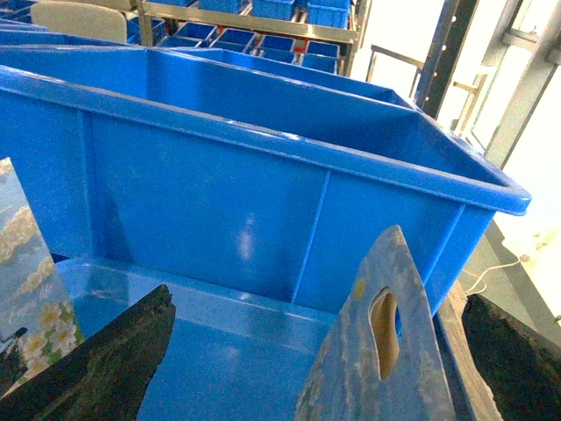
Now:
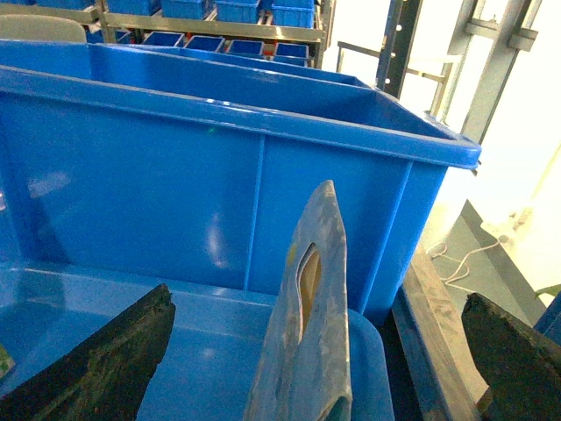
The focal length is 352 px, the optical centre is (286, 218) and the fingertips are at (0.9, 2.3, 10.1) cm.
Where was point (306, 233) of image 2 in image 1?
[377, 275]
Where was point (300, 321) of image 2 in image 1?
[376, 356]
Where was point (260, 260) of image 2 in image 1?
[311, 276]
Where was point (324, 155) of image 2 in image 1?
[382, 190]
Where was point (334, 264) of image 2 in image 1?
[418, 317]
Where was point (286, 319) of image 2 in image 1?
[358, 350]
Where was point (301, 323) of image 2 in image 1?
[377, 357]
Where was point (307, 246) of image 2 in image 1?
[379, 288]
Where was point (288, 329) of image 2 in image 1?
[363, 360]
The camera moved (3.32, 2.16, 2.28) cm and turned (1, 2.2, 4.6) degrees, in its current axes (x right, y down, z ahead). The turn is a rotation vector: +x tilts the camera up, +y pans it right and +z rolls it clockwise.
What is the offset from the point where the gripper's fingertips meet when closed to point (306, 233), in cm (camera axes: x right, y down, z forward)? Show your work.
In image 1: (377, 275)
Lens distortion: small
Without the rotation = (377, 275) rotated by (-1, -2.2, -4.6) degrees = (367, 274)
Disparity in x = 367 - 306 = 61 px
Pixels from centre = 367 - 286 = 81 px
Depth = (focal length × move right - pixels from centre × move ahead) / disparity = (352 × 3.32 - 81 × 2.28) / 61 = (1168.64 - 184.68) / 61 = 983.96 / 61 = 16.1 cm
Right of the camera = (x - centre x) × depth / focal length = (306 - 286) × 16.1 / 352 = 0.9 cm
Down from the camera = (y - centre y) × depth / focal length = (233 - 218) × 16.1 / 352 = 0.7 cm
From the fingertips = (right, down, depth) - fingertips = (0.9, 0.7, 16.1) - (0.9, 2.3, 10.1) = (0.0, -1.6, 6.0) cm
Between the fingers? no
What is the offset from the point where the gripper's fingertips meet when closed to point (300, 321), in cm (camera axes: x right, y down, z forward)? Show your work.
In image 1: (376, 356)
Lens distortion: small
Without the rotation = (376, 356) rotated by (-1, -2.2, -4.6) degrees = (373, 355)
Disparity in x = 373 - 300 = 73 px
Pixels from centre = 373 - 286 = 87 px
Depth = (focal length × move right - pixels from centre × move ahead) / disparity = (352 × 3.32 - 87 × 2.28) / 73 = (1168.64 - 198.36) / 73 = 970.28 / 73 = 13.3 cm
Right of the camera = (x - centre x) × depth / focal length = (300 - 286) × 13.3 / 352 = 0.5 cm
Down from the camera = (y - centre y) × depth / focal length = (321 - 218) × 13.3 / 352 = 3.9 cm
From the fingertips = (right, down, depth) - fingertips = (0.5, 3.9, 13.3) - (0.9, 2.3, 10.1) = (-0.4, 1.6, 3.2) cm
Between the fingers? no
